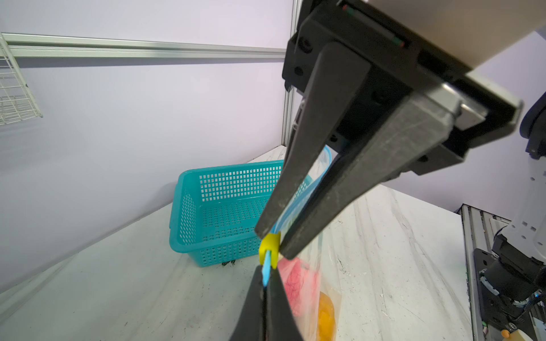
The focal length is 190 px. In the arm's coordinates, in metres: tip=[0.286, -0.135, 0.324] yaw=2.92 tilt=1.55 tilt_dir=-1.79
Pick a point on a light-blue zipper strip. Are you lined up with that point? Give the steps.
Light-blue zipper strip: pixel (267, 273)
Going straight down, the gripper lands at: (266, 278)
Gap right in the picture: about 0.000 m
Gap up in the picture: about -0.005 m (as if seen from straight overhead; perspective puts the point's pixel above the landing spot)
Picture right, in the arm's axes = (cos(yaw), sin(yaw)) = (cos(2.92), sin(2.92)) = (-0.976, 0.220)
Picture up, in the arm's axes = (-sin(yaw), cos(yaw)) = (-0.220, -0.976)
Move = gap right * picture right + gap up * picture up = 0.000 * (-0.976, 0.220) + (-0.005) * (-0.220, -0.976) = (0.001, 0.005) m
Target = tip + move = (0.286, -0.135) + (0.001, 0.005) = (0.287, -0.130) m
Length of the move = sqrt(0.001^2 + 0.005^2) = 0.005 m
Lined up (within 0.02 m)? 0.005 < 0.02, so yes
